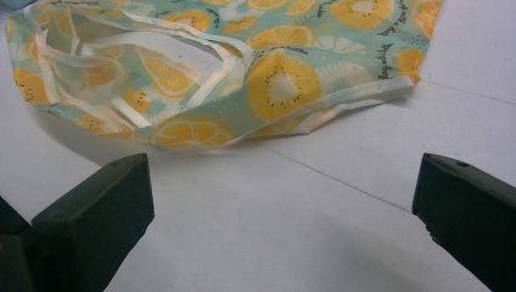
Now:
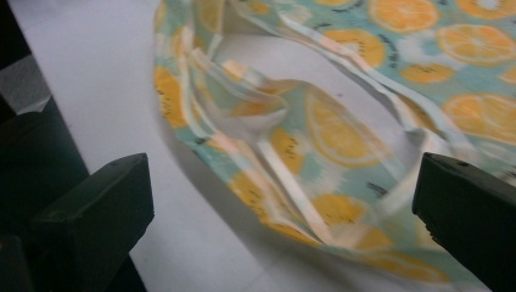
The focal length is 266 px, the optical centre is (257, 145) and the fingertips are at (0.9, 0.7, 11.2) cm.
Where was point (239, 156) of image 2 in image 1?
[87, 106]
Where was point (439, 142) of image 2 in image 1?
[235, 60]
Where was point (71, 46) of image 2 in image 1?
out of view
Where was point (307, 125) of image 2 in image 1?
[152, 81]
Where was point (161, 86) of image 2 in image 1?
[21, 81]
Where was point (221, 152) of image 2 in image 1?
[71, 106]
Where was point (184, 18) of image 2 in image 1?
[33, 28]
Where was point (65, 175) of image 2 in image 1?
out of view
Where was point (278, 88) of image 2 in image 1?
[110, 54]
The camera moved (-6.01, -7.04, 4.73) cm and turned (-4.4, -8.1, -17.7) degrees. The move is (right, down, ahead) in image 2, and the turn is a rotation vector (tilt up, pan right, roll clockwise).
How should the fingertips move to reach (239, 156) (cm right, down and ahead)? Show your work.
Match in image 1: (87, 106)
Lens distortion: small
With the camera's turn undone = (87, 106) rotated by (4.4, 8.1, 17.7) degrees = (154, 47)
Disparity in y = 47 − 156 = -109 px
Pixels from centre = 47 − 145 = -98 px
Depth = (focal length × move down − pixels from centre × move ahead) / disparity = (266 × (-7.04) − (-98) × 4.73) / (-109) = (-1872.64 − (-463.54)) / (-109) = -1409.1 / (-109) = 12.9 cm
Right of the camera = (x − centre x) × depth / focal length = (239 − 257) × 12.9 / 266 = -0.9 cm
Down from the camera = (y − centre y) × depth / focal length = (156 − 145) × 12.9 / 266 = 0.5 cm
From the fingertips = (right, down, depth) − fingertips = (-0.9, 0.5, 12.9) − (0.9, 0.7, 11.2) = (-1.8, -0.2, 1.7) cm
Between the fingers? no
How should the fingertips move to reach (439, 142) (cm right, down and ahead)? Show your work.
Match in image 1: (235, 60)
Lens distortion: small
With the camera's turn undone = (235, 60) rotated by (4.4, 8.1, 17.7) degrees = (303, 40)
Disparity in x = 303 − 439 = -136 px
Pixels from centre = 303 − 257 = 46 px
Depth = (focal length × move right − pixels from centre × move ahead) / disparity = (266 × (-6.01) − 46 × 4.73) / (-136) = (-1598.66 − 217.58) / (-136) = -1816.24 / (-136) = 13.4 cm
Right of the camera = (x − centre x) × depth / focal length = (439 − 257) × 13.4 / 266 = 9.2 cm
Down from the camera = (y − centre y) × depth / focal length = (142 − 145) × 13.4 / 266 = -0.2 cm
From the fingertips = (right, down, depth) − fingertips = (9.2, -0.2, 13.4) − (0.9, 0.7, 11.2) = (8.3, -0.9, 2.2) cm
Between the fingers? no
